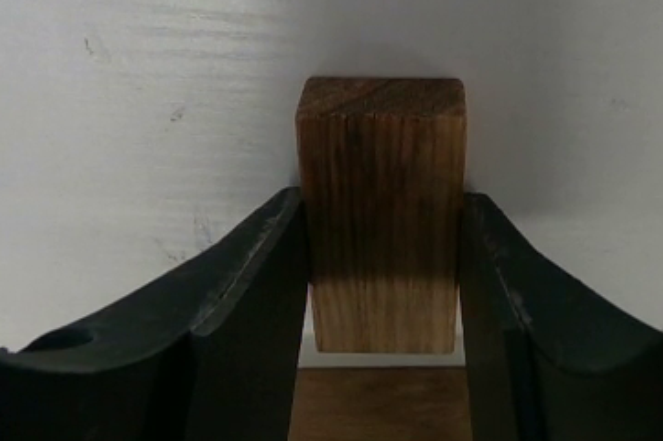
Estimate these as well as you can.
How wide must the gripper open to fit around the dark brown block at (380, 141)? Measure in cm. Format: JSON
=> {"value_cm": 2.8}
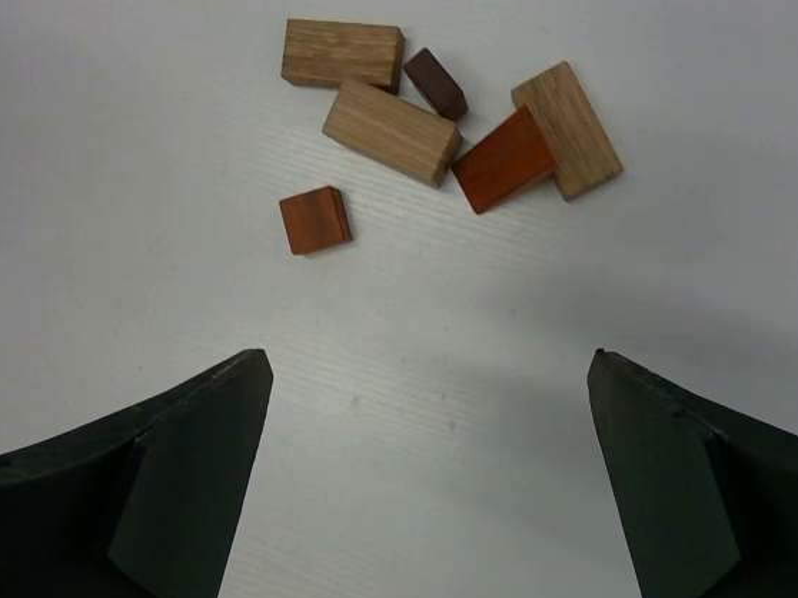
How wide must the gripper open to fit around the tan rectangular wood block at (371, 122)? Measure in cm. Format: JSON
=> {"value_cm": 3.0}
